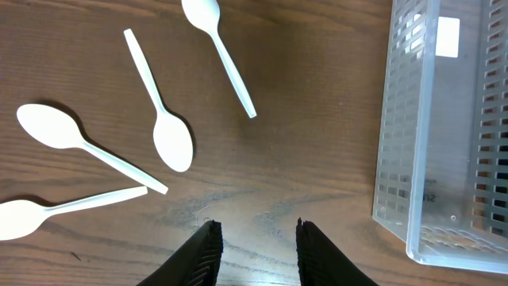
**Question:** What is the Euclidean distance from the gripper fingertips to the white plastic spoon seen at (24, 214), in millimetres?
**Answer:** 304 mm

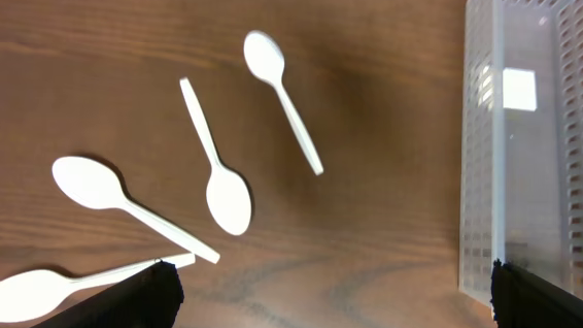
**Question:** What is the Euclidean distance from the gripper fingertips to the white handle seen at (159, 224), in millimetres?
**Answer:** 267 mm

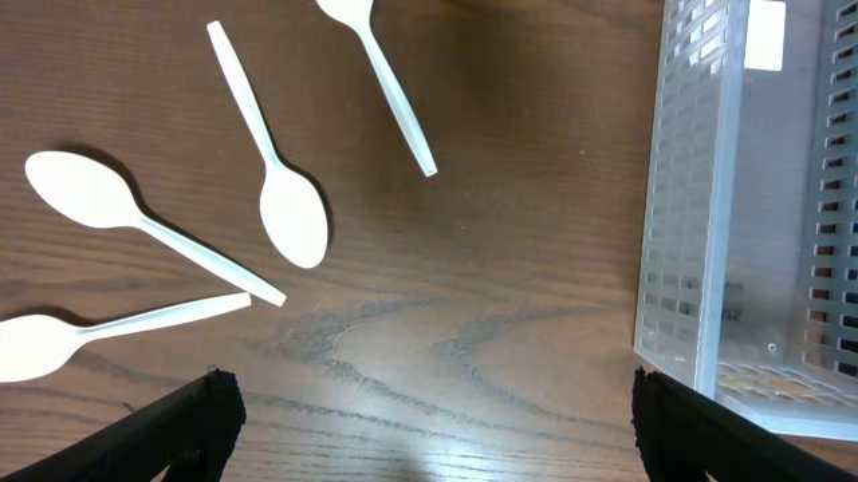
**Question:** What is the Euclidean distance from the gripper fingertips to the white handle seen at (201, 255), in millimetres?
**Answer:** 232 mm

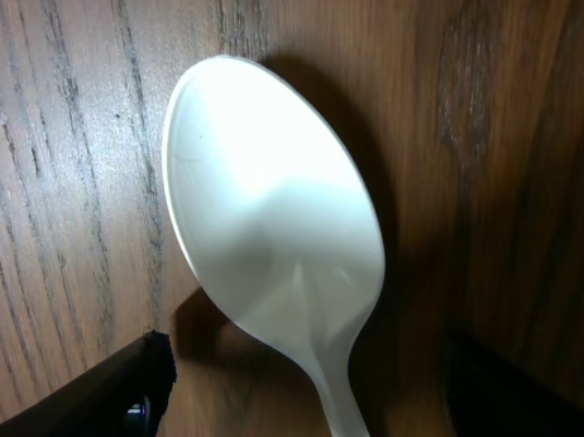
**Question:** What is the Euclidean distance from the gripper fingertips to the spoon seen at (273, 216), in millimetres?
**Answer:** 34 mm

